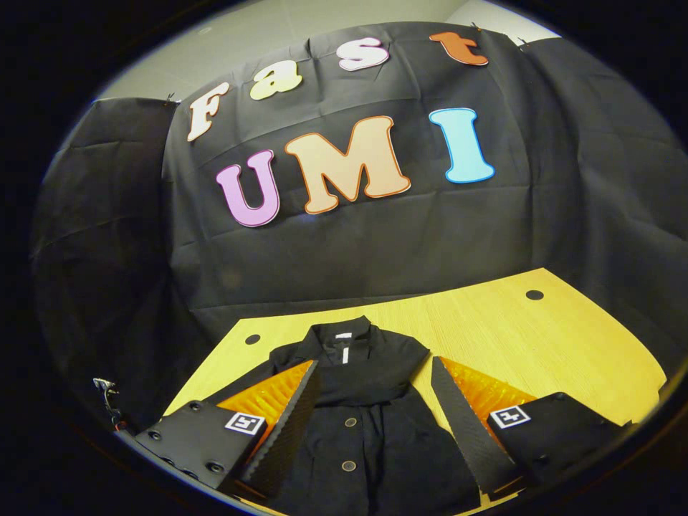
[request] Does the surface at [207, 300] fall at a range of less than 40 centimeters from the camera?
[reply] No
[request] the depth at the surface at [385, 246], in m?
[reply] About 0.784 meters
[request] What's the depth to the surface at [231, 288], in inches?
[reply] About 37.4 inches
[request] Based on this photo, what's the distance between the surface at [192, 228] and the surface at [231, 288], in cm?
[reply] About 36.8 centimeters
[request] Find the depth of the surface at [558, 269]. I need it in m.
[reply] About 0.624 meters
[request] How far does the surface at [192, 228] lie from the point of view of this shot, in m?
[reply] About 0.912 meters
